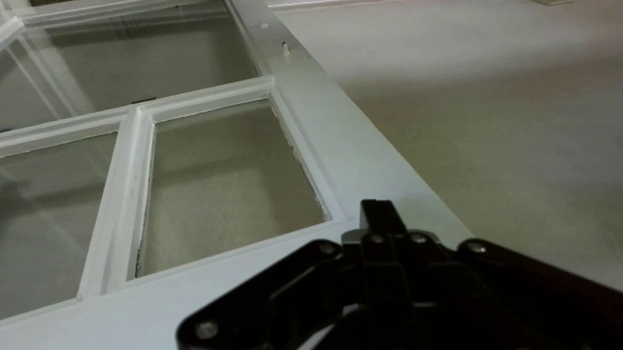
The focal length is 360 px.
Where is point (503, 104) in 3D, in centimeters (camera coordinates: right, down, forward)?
(28.5, -10.9, 53.7)

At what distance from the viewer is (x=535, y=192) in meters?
0.399

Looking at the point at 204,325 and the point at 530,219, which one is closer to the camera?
the point at 204,325

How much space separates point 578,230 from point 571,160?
117mm

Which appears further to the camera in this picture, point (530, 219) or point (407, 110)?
point (407, 110)

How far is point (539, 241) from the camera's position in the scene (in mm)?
351

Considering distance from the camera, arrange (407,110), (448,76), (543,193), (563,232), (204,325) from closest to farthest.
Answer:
(204,325)
(563,232)
(543,193)
(407,110)
(448,76)

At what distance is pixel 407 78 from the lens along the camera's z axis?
2.004 ft

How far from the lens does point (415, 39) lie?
74.8 cm

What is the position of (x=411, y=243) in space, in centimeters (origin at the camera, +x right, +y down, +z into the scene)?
(3.4, 2.3, 12.5)

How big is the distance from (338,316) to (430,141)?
0.390 metres

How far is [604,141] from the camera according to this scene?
1.523ft

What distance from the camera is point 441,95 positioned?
1.848 feet

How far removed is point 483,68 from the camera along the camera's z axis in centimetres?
63.3

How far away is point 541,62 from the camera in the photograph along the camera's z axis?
0.648 metres

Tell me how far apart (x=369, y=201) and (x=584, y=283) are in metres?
0.083

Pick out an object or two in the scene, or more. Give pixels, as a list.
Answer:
- panes (219, 194)

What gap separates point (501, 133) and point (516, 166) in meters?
0.066
